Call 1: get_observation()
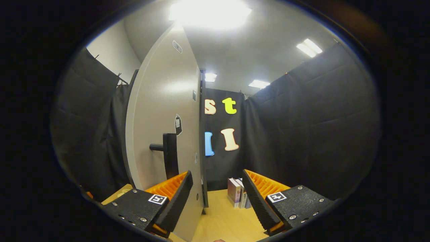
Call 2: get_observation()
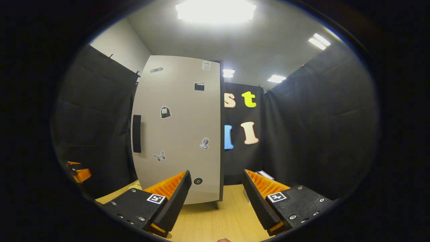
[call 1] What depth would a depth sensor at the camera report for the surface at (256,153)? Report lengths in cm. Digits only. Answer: 38.7
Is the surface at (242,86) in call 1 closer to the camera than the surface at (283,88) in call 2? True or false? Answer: False
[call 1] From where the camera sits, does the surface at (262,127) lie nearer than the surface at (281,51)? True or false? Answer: True
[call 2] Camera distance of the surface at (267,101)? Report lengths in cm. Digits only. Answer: 47.4
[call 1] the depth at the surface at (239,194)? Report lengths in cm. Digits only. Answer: 16.9
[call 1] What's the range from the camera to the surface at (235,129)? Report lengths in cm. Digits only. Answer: 46.5
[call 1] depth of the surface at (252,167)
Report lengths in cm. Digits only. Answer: 37.2
